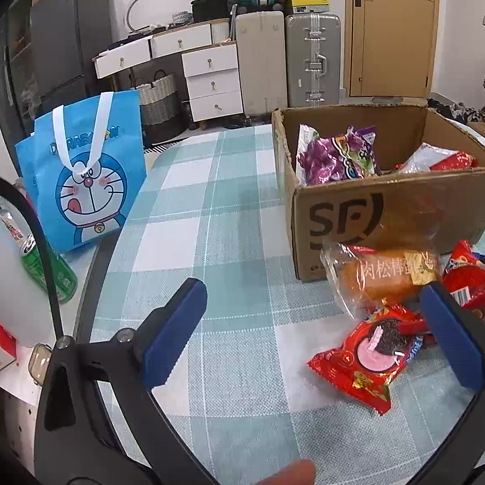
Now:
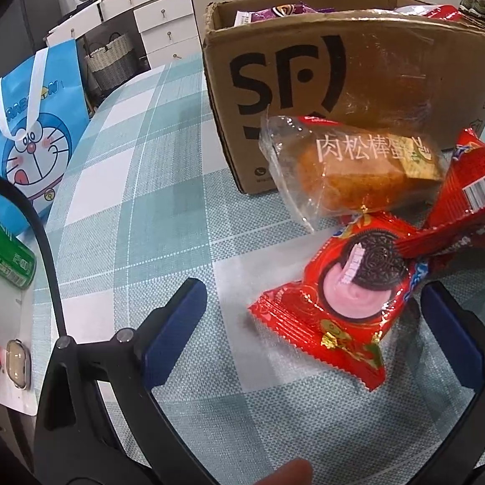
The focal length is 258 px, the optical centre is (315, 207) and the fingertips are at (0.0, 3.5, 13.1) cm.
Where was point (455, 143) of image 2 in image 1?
[452, 252]
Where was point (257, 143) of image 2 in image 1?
[318, 254]
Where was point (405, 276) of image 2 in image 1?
[406, 347]
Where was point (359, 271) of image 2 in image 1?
[379, 343]
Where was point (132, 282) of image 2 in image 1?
[206, 331]
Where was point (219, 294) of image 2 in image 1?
[278, 348]
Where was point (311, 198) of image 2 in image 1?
[353, 299]
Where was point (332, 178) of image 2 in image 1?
[367, 289]
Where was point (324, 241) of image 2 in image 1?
[357, 323]
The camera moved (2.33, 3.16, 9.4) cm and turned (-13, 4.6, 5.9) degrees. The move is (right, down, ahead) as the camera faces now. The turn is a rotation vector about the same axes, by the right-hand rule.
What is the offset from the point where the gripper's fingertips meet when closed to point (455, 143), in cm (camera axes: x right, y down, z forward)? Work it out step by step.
In image 1: (452, 252)
Lens distortion: too large to triangulate
Estimated depth ~ 24.6 cm
Right of the camera ~ 15.3 cm
Down from the camera ~ -6.9 cm
From the fingertips = (right, down, depth) - fingertips = (15.3, -6.9, 24.6) - (0.0, 3.5, 13.1) = (15.3, -10.4, 11.5) cm
Between the fingers? no
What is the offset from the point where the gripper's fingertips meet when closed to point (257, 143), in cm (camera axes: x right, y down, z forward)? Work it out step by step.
In image 1: (318, 254)
Lens distortion: small
Without the rotation = (318, 254) rotated by (13, -4.6, -5.9) degrees = (299, 196)
Parallax in y = 196 - 143 = 53 px
Pixels from centre = 196 - 207 = -11 px
Depth = (focal length * move down - pixels from centre * move ahead) / parallax = (258 * 3.16 - (-11) * 9.4) / 53 = (815.28 - (-103.4)) / 53 = 918.68 / 53 = 17.3 cm
Right of the camera ~ -4.0 cm
Down from the camera ~ -4.4 cm
From the fingertips = (right, down, depth) - fingertips = (-4.0, -4.4, 17.3) - (0.0, 3.5, 13.1) = (-4.0, -7.9, 4.2) cm
Between the fingers? no
